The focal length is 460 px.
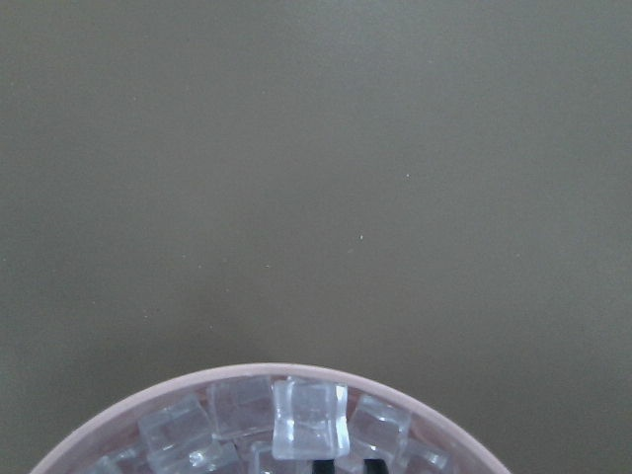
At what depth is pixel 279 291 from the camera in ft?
0.79

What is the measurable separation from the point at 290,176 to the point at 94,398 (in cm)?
15.5

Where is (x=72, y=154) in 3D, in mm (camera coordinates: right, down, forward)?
(-134, -47, 252)

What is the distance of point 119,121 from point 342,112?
0.403 feet

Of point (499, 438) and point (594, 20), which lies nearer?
point (499, 438)

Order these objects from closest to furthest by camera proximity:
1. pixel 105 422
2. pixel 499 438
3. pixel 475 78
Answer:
1. pixel 105 422
2. pixel 499 438
3. pixel 475 78

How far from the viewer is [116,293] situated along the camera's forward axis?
24.3cm

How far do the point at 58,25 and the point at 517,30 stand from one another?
25.9 centimetres

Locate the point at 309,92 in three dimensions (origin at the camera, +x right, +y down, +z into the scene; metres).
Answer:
(-0.004, -0.081, 0.253)

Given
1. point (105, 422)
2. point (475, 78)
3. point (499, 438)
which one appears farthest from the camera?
point (475, 78)

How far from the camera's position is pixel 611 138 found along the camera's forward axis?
0.25m

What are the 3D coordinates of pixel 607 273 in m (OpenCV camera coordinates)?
(0.152, 0.017, 0.239)

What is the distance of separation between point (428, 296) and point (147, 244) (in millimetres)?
151

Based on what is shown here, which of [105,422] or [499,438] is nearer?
[105,422]

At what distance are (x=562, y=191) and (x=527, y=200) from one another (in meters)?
0.02

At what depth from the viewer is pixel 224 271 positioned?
24.3 centimetres

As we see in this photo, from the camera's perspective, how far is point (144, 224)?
0.25 metres

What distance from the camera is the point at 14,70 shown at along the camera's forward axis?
25.8 centimetres

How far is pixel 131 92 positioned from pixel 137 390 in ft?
0.53

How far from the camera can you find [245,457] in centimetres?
17.1

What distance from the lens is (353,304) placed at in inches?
9.45

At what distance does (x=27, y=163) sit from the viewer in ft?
0.83

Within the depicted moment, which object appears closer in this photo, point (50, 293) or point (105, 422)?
point (105, 422)
